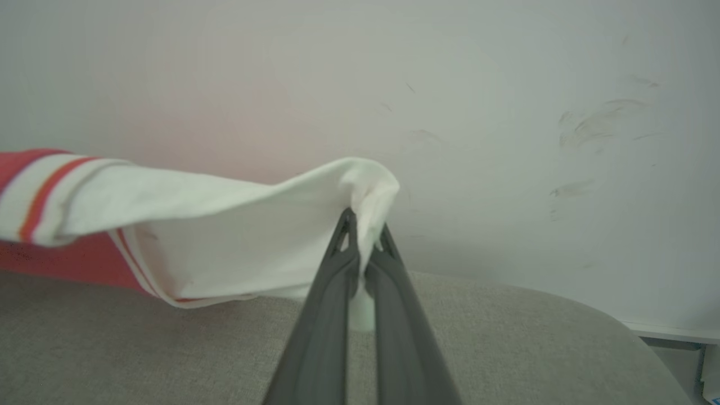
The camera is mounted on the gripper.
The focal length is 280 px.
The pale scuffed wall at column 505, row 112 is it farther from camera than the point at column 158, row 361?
yes

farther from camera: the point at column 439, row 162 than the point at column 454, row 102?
yes

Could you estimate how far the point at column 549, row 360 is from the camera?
22 centimetres

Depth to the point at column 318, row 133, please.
34 centimetres

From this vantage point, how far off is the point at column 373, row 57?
28 centimetres

